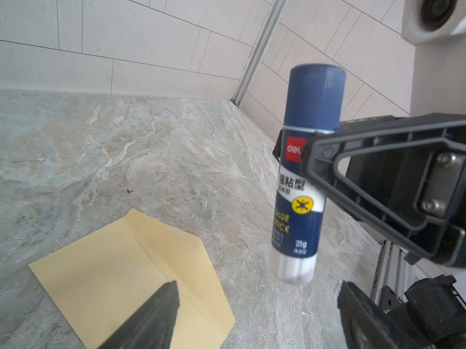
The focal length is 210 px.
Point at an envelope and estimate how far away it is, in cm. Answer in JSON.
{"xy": [99, 278], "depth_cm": 26.3}
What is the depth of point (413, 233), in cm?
11.1
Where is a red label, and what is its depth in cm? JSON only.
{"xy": [295, 143], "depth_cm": 10.8}
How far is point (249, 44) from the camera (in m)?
0.77
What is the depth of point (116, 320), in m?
0.24
